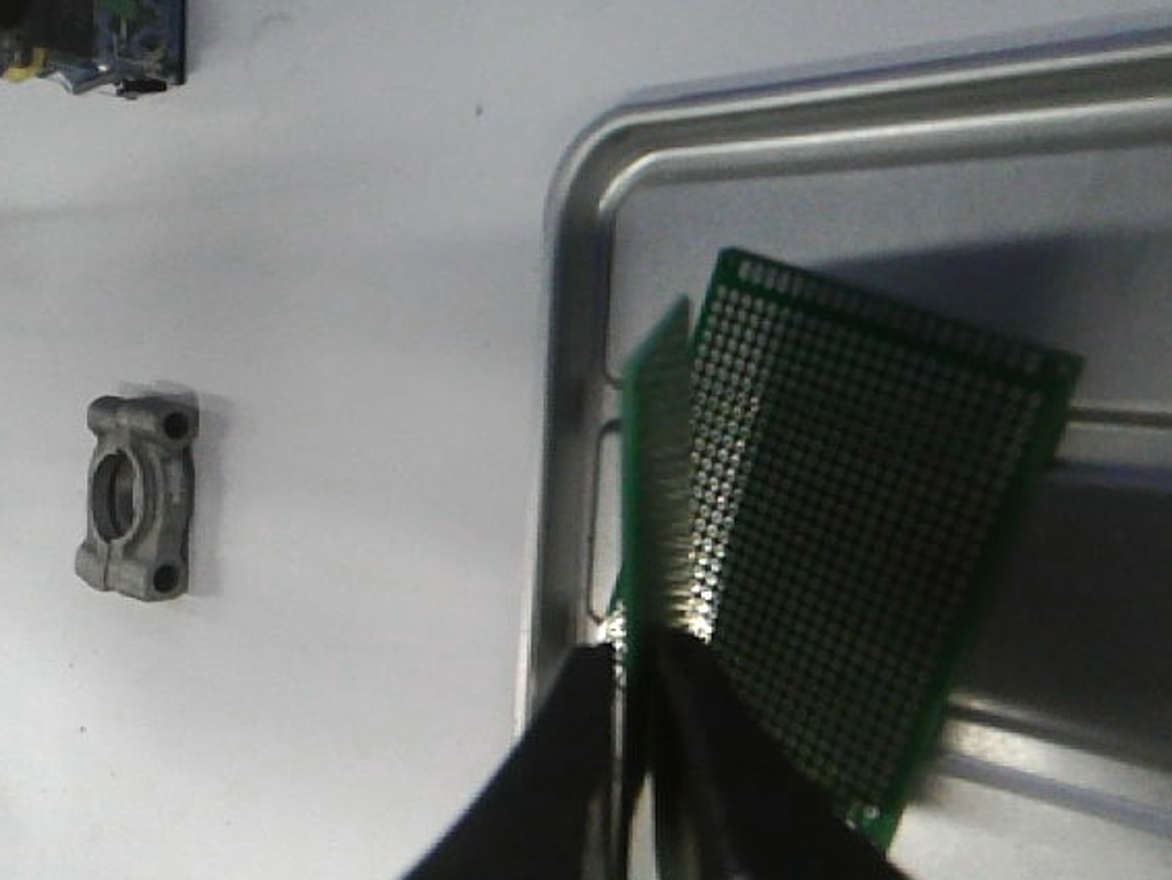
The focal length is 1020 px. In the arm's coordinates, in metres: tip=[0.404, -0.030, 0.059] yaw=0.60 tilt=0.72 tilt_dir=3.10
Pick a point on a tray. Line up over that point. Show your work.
Tray: at (575, 378)
Spot straight below the gripper: (830, 654)
Gap right in the picture ≈ -0.047 m
Gap up in the picture ≈ 0.047 m
Picture right, in the arm's axes = (cos(yaw), sin(yaw)) = (cos(0.60), sin(0.60)) = (0.825, 0.565)
Picture up, in the arm's axes = (-sin(yaw), cos(yaw)) = (-0.565, 0.825)
Move = gap right · picture right + gap up · picture up = -0.047 · (0.825, 0.565) + 0.047 · (-0.565, 0.825) = (-0.065, 0.012) m
New position = tip + move = (0.404, -0.030) + (-0.065, 0.012) = (0.339, -0.018) m
Distance to move = √((-0.065)² + 0.012²) = 0.066 m
Lined up already (within 0.02 m)? 0.066 ≥ 0.02, so no
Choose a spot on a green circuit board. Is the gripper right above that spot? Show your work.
Green circuit board: at (662, 526)
Spot straight below the gripper: (830, 654)
Gap right in the picture ≈ -0.001 m
Gap up in the picture ≈ 0.021 m
Picture right, in the arm's axes = (cos(yaw), sin(yaw)) = (cos(0.60), sin(0.60)) = (0.825, 0.565)
Picture up, in the arm's axes = (-sin(yaw), cos(yaw)) = (-0.565, 0.825)
Move = gap right · picture right + gap up · picture up = -0.001 · (0.825, 0.565) + 0.021 · (-0.565, 0.825) = (-0.013, 0.017) m
New position = tip + move = (0.404, -0.030) + (-0.013, 0.017) = (0.391, -0.013) m
Distance to move = √((-0.013)² + 0.017²) = 0.021 m
Lined up (within 0.02 m)? 0.021 ≥ 0.02, so no
